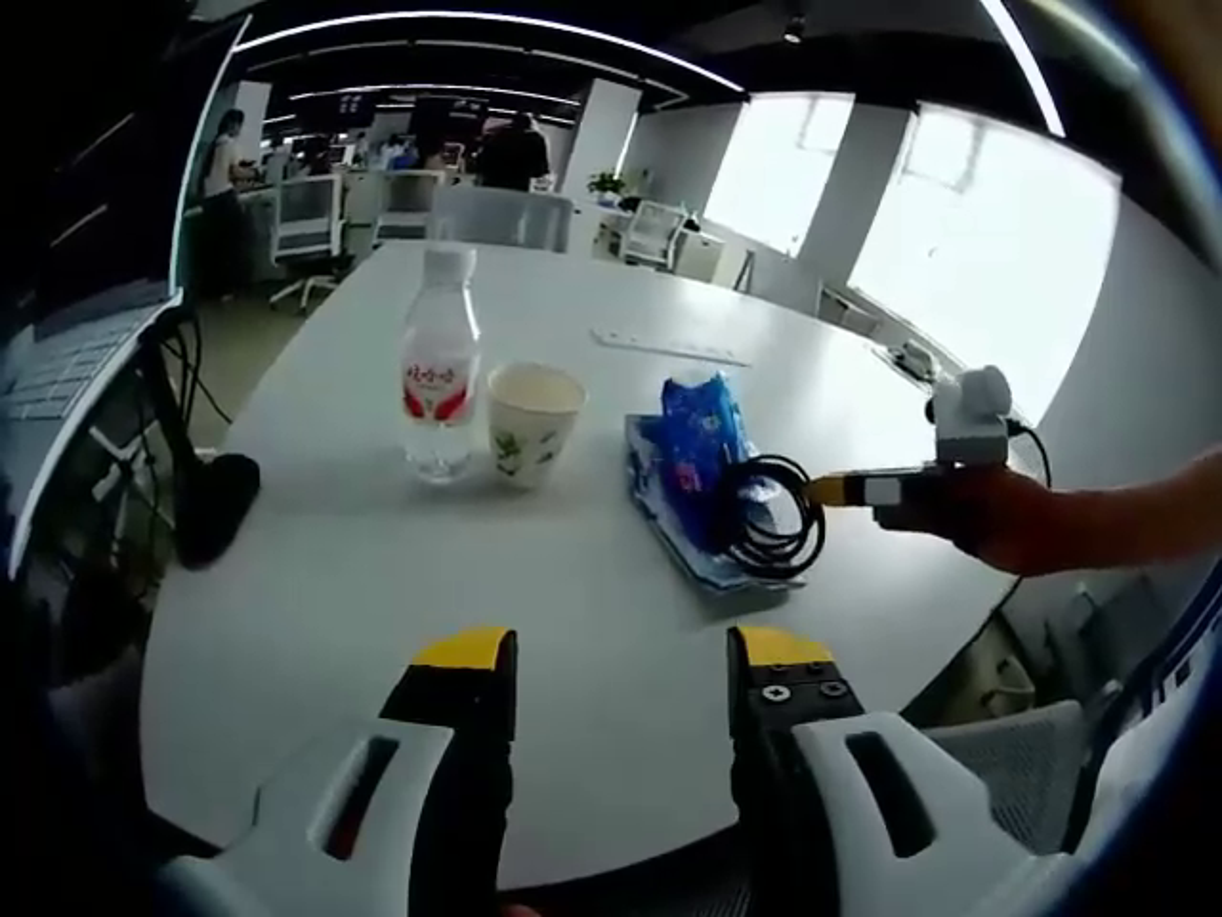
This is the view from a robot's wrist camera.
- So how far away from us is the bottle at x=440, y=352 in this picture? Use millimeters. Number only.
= 222
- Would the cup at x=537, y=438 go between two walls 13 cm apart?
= yes
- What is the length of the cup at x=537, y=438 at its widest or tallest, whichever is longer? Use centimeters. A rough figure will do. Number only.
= 9
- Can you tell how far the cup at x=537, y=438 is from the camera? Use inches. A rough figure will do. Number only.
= 11
